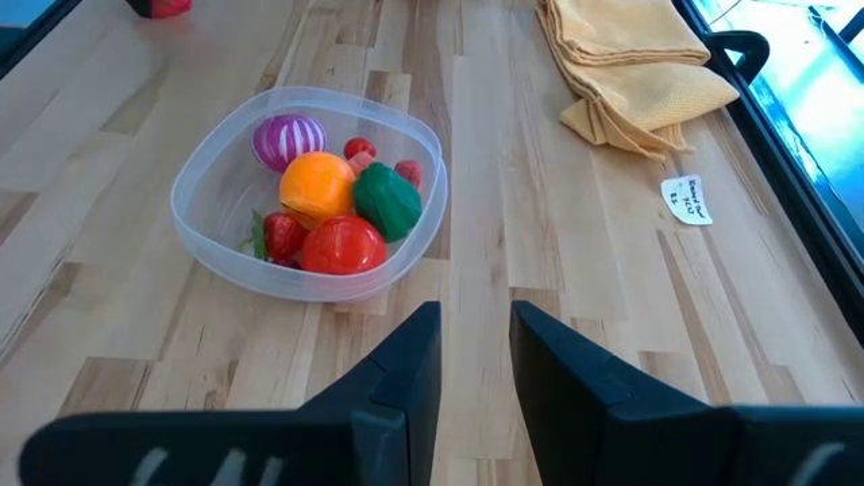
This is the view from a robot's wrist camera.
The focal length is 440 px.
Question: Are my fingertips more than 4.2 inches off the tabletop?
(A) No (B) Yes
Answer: (B) Yes

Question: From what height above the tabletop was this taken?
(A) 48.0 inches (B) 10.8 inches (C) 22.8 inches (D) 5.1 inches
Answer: (B) 10.8 inches

